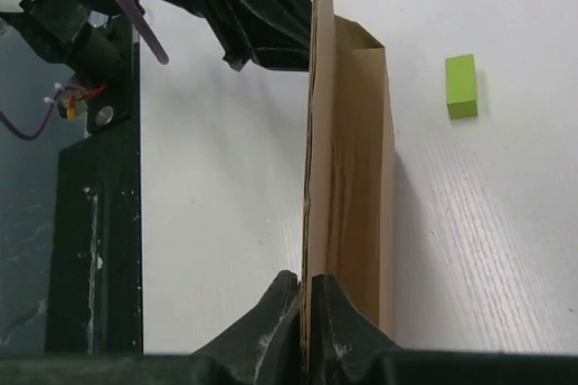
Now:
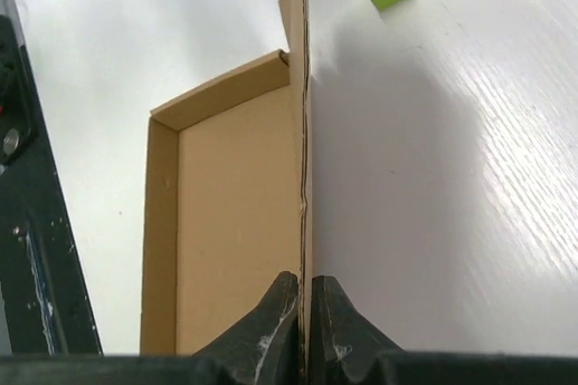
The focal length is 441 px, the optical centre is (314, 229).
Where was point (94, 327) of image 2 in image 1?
[139, 288]
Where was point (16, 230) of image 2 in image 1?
[86, 189]
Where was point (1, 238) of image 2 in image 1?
[67, 191]
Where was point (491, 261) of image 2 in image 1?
[490, 313]
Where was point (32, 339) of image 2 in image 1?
[74, 284]
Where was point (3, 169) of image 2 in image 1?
[88, 135]
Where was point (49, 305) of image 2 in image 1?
[100, 259]
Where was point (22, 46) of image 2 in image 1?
[136, 43]
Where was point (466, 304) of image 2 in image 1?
[465, 339]
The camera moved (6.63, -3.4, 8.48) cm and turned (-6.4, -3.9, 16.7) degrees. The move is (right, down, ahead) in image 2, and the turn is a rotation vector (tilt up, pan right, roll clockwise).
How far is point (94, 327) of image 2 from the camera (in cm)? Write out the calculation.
In image 1: (139, 288)
Lens distortion: small
Corrected for the turn = (139, 288) rotated by (6.4, 3.9, -16.7) degrees = (191, 280)
Shift in x = 191 - 94 = 97 px
Pixels from centre = 191 - 314 = -123 px
Depth = (focal length * move right - pixels from centre * move ahead) / shift = (441 * 6.63 - (-123) * 8.48) / 97 = (2923.83 - (-1043.04)) / 97 = 3966.87 / 97 = 40.9 cm
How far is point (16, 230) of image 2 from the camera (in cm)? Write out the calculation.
In image 1: (86, 189)
Lens distortion: small
Corrected for the turn = (86, 189) rotated by (6.4, 3.9, -16.7) degrees = (112, 203)
Shift in x = 112 - 16 = 96 px
Pixels from centre = 112 - 314 = -202 px
Depth = (focal length * move right - pixels from centre * move ahead) / shift = (441 * 6.63 - (-202) * 8.48) / 96 = (2923.83 - (-1712.96)) / 96 = 4636.79 / 96 = 48.3 cm
